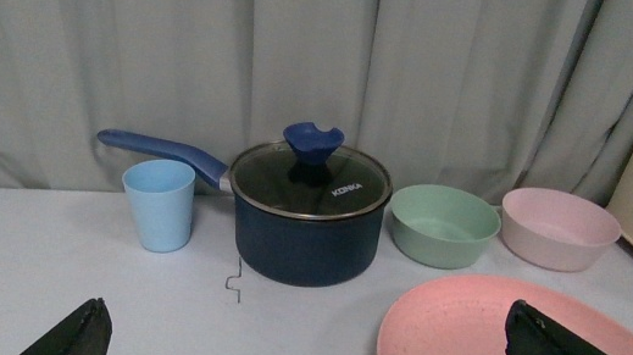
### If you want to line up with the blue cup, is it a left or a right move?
left

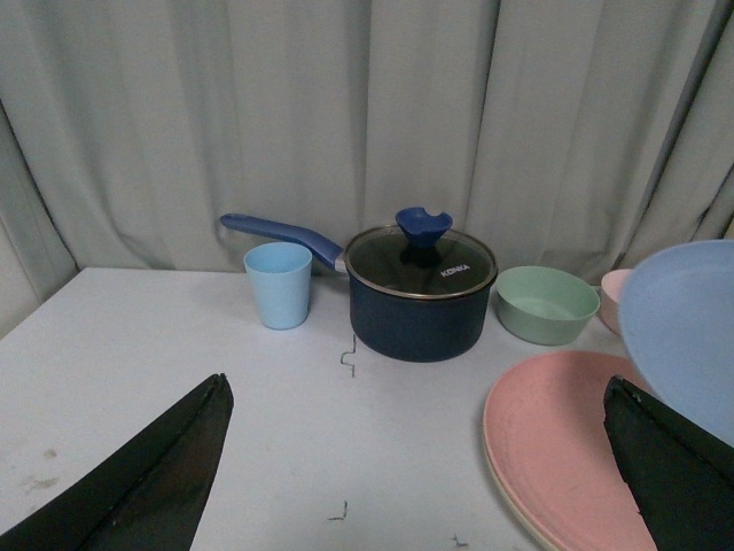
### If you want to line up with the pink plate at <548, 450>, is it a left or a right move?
right

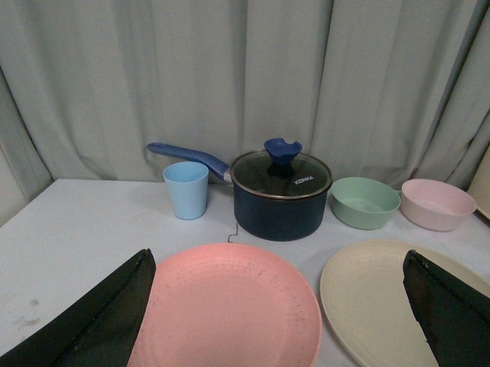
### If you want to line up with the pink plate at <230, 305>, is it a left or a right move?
left

